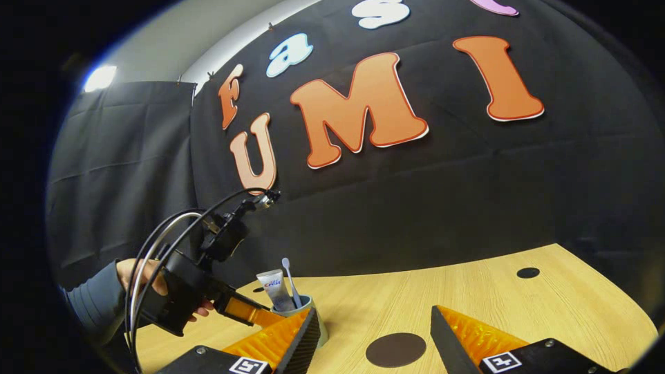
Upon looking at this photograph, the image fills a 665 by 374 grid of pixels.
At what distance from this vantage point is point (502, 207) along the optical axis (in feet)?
1.326

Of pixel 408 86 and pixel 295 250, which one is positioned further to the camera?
pixel 295 250

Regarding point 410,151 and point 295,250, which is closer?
point 410,151

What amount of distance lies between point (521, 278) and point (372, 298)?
1.091 feet

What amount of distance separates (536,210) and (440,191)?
25.3 centimetres

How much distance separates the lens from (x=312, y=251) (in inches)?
28.76

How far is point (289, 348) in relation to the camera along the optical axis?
0.276 feet

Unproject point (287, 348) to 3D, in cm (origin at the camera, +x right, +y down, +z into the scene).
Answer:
(-2.8, 9.1, 8.4)

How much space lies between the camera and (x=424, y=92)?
1.548 ft

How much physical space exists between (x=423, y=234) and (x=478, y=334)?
480 millimetres

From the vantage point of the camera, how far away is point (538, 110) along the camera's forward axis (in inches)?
12.37

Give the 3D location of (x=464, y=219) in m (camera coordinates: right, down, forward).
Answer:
(0.316, 0.082, 0.462)

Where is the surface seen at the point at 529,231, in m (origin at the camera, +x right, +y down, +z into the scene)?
(0.469, 0.105, 0.368)

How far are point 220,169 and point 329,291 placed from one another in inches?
30.77

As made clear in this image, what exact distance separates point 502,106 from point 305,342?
0.579 m

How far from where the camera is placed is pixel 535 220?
0.356 metres

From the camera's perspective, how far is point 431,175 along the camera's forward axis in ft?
1.622

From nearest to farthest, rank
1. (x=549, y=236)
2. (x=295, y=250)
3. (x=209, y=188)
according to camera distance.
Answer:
1. (x=549, y=236)
2. (x=295, y=250)
3. (x=209, y=188)

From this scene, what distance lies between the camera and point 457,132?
443mm

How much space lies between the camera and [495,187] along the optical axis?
16.18 inches

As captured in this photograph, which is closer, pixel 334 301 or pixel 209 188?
pixel 334 301

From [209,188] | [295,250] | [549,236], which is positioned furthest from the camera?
[209,188]

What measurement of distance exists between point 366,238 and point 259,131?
0.594 m
